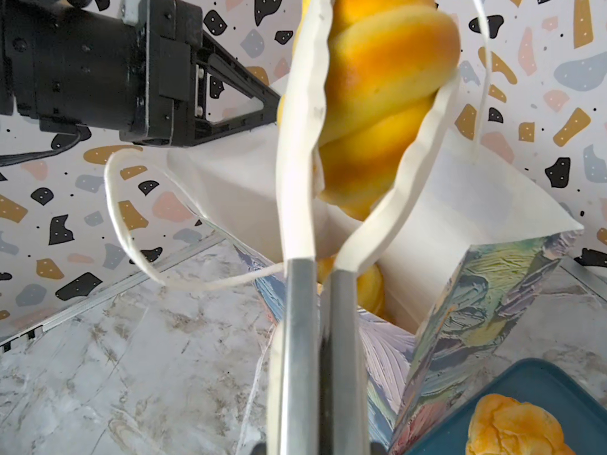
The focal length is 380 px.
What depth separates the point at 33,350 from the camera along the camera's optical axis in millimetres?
480

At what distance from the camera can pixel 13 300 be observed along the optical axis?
20.98 inches

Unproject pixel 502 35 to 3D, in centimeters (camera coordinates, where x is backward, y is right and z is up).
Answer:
(-47.3, 24.9, 22.3)

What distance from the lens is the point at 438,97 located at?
0.436 ft

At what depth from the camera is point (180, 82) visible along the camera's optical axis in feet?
0.670

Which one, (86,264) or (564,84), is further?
(86,264)

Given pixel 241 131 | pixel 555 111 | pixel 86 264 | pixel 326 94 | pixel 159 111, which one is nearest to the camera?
pixel 326 94

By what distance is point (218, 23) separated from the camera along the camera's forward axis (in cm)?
47.9

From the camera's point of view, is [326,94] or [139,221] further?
[139,221]

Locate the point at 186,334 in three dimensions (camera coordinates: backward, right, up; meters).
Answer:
(-0.470, -0.144, -0.126)

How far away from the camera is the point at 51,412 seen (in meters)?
0.425

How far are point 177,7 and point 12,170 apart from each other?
372 mm

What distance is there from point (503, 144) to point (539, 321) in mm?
237

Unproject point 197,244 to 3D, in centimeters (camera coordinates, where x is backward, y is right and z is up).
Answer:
(-61.9, -17.0, -2.7)

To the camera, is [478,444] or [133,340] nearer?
[478,444]

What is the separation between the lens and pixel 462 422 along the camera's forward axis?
0.361 meters

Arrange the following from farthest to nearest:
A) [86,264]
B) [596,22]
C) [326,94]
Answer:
1. [86,264]
2. [596,22]
3. [326,94]

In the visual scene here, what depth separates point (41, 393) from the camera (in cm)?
44.1

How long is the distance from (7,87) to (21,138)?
0.306m

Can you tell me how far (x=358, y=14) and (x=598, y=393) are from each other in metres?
0.440

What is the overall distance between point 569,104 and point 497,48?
114mm

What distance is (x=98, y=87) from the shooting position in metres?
0.205

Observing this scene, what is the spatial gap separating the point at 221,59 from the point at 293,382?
21.7 cm
